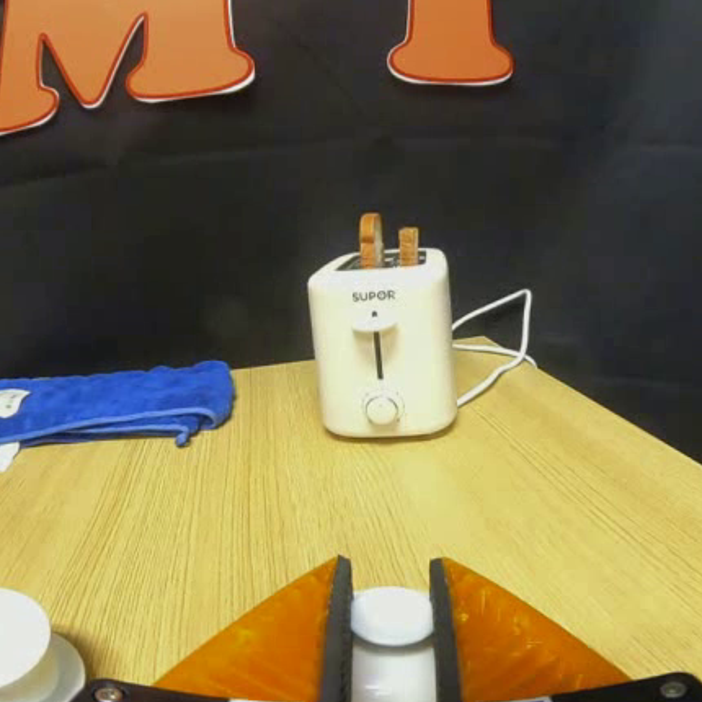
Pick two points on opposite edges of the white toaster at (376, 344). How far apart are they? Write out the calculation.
Real size ~ 11.9 cm
Edges: (313, 351), (451, 337)
Size in pixels = sqrt((451 - 313)**2 + (351 - 337)**2) = 139 px
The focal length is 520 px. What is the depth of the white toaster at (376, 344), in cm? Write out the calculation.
Depth = focal length * real size / size in pixels = 520 * 11.9 / 139 = 44.5 cm
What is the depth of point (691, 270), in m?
0.597
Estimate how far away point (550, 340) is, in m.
0.739
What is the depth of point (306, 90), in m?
0.559
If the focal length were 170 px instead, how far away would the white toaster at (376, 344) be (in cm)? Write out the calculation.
Depth = focal length * real size / size in pixels = 170 * 11.9 / 139 = 14.6 cm
